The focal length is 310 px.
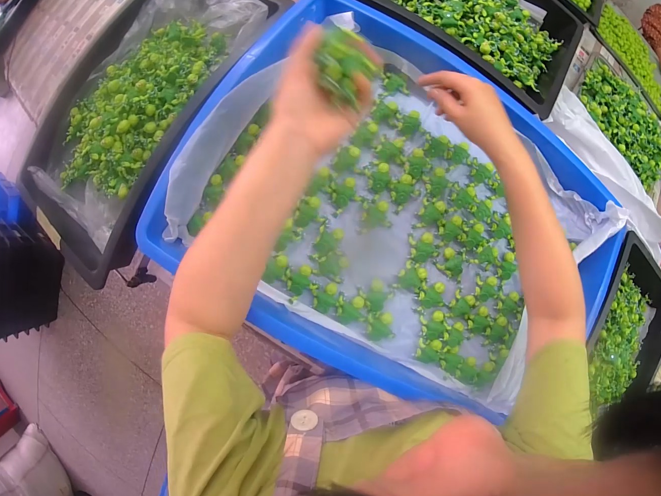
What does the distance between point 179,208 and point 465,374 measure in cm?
44.3

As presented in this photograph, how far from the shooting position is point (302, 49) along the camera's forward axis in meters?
0.22

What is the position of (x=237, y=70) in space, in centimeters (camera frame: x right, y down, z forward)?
(-11.7, -20.5, 31.2)

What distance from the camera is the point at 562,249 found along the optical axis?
0.859 ft

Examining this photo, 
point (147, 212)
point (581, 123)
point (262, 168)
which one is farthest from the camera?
point (581, 123)

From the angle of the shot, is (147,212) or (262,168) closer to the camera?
(262,168)

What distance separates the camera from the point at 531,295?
0.29m

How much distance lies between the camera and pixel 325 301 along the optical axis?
0.39 m

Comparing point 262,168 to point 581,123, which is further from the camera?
point 581,123

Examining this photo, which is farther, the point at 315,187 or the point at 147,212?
the point at 315,187

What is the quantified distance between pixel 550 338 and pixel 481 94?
0.890 ft

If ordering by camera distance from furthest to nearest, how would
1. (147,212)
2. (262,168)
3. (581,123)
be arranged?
(581,123)
(147,212)
(262,168)

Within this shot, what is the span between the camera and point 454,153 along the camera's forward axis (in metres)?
0.39

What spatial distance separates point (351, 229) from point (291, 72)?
0.23 metres

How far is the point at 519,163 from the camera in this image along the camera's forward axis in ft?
0.86

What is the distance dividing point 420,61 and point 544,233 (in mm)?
275

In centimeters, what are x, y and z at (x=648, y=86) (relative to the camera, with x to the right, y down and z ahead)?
(75.5, -43.5, 37.9)

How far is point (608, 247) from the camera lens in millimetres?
348

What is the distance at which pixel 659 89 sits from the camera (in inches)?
15.28

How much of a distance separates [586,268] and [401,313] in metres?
0.31

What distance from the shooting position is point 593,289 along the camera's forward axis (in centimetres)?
35.7

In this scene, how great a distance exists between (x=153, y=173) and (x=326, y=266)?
0.24 meters

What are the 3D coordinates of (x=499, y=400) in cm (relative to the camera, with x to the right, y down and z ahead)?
(23.8, 22.3, 36.3)
